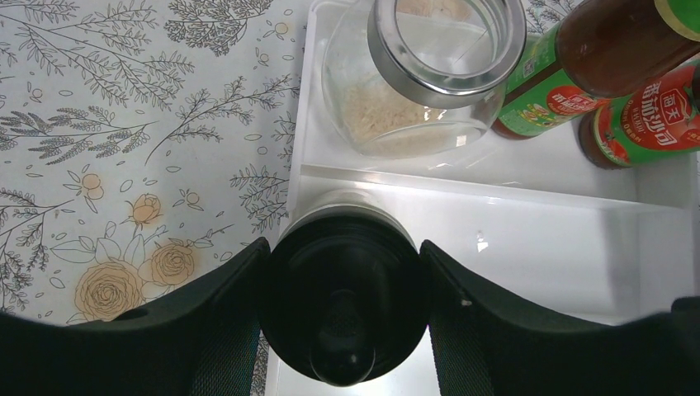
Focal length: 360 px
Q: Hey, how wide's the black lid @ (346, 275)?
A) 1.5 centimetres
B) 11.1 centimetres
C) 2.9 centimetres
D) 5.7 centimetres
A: D)
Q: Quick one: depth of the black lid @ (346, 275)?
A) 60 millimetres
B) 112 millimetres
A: B)
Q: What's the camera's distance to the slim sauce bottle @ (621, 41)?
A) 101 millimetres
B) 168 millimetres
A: B)
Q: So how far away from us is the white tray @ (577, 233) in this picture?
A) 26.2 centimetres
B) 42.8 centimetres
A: A)
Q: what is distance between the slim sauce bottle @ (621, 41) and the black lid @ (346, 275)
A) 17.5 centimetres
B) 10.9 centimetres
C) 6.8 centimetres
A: A)
